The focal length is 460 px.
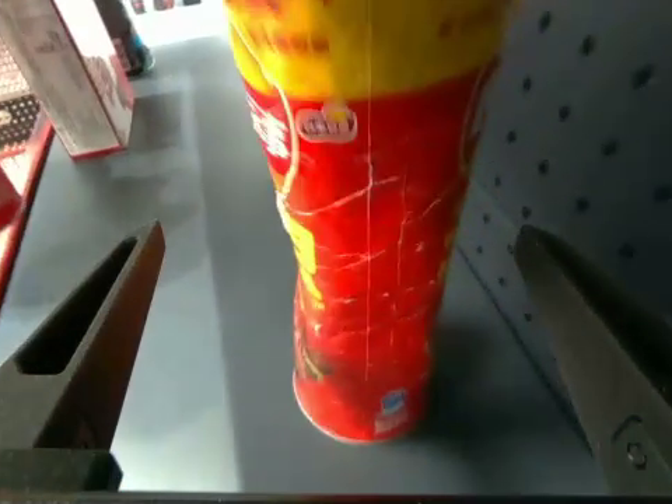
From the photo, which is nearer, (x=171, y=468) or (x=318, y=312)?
(x=318, y=312)

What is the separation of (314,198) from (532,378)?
0.189 meters

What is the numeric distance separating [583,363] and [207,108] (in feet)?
1.413

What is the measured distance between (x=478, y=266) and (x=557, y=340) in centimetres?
18.8

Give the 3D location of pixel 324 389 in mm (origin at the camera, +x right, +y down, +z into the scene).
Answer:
(-5, 55, 183)

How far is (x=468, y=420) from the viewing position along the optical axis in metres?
0.233

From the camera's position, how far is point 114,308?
0.088 m

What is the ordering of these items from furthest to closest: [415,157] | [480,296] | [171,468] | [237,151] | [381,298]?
[237,151]
[480,296]
[171,468]
[381,298]
[415,157]

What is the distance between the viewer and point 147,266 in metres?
0.109

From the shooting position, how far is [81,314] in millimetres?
88

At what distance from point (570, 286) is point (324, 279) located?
0.062 m

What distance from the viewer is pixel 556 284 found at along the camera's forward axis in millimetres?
106

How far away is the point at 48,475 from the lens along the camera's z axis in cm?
5.9

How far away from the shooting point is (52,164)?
1.300 ft

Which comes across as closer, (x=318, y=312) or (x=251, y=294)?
(x=318, y=312)

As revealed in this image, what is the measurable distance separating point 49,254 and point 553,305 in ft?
1.098

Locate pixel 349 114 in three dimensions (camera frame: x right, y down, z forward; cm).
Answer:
(0.2, -2.7, 9.2)

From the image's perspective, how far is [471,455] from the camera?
0.222 metres

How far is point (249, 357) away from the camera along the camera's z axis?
257mm

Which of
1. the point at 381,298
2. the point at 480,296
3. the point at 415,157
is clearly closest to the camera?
the point at 415,157

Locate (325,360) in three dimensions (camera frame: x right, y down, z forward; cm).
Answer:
(-0.4, 3.9, 16.6)

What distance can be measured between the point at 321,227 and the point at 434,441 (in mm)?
156
